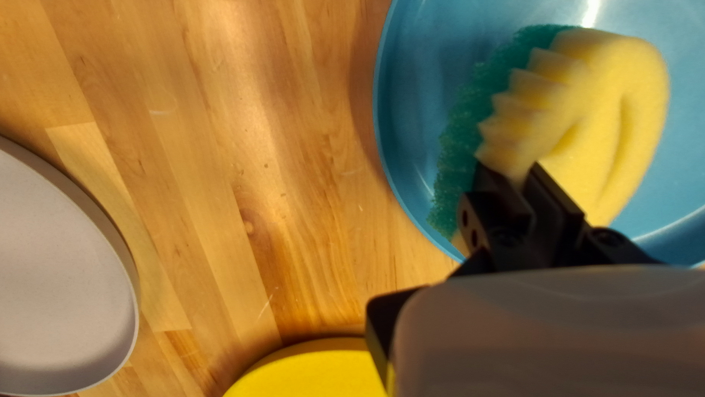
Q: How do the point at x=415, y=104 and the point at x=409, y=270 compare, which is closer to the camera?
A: That would be the point at x=415, y=104.
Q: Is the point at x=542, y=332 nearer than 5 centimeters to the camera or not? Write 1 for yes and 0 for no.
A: 0
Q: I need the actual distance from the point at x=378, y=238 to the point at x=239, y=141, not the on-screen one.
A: The distance is about 11.2 centimeters.
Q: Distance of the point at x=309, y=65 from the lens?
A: The point at x=309, y=65 sits about 21.8 centimeters away.
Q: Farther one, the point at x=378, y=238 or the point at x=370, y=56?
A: The point at x=378, y=238 sits farther back.
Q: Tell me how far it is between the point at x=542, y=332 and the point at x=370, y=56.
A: 17.9 centimeters or so.
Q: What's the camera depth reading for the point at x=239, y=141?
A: 24.1 centimeters or so.
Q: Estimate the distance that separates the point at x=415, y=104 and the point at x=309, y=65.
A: Estimated: 6.3 centimeters.
